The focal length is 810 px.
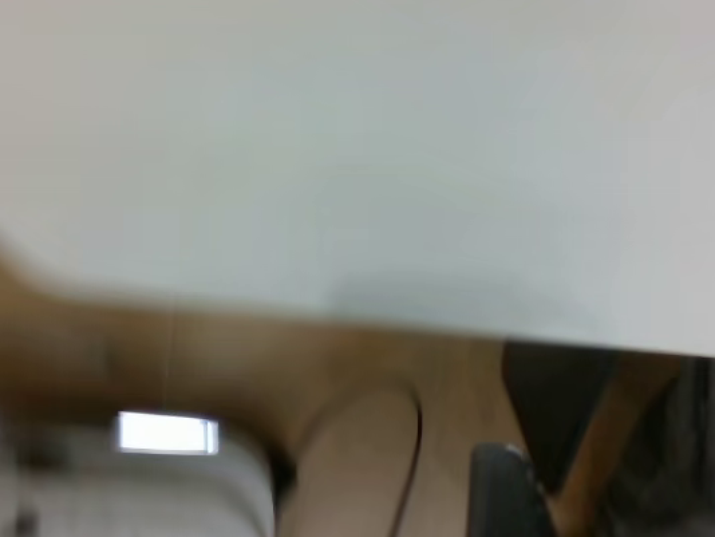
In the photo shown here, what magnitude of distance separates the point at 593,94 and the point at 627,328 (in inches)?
4.70

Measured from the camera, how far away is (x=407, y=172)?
0.408 m

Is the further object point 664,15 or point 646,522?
point 646,522

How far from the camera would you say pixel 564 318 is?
1.373 feet

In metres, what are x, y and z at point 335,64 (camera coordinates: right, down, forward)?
(-0.011, -0.100, 0.403)

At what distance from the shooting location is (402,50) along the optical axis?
0.405m

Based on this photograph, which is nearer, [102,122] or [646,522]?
[102,122]

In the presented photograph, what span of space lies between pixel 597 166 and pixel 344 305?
0.145m

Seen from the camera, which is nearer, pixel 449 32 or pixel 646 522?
pixel 449 32

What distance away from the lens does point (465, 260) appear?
41.3 centimetres

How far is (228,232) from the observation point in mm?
402

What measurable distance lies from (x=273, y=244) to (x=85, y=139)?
10.4cm

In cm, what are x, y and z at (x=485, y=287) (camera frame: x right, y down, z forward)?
(6.5, 1.0, 41.5)

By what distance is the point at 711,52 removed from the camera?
1.364 ft

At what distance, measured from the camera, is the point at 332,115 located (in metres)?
0.404

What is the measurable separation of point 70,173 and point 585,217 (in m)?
0.256

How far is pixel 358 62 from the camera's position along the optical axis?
404mm

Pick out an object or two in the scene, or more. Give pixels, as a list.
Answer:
- cable [418,430]
- wooden floor [364,484]
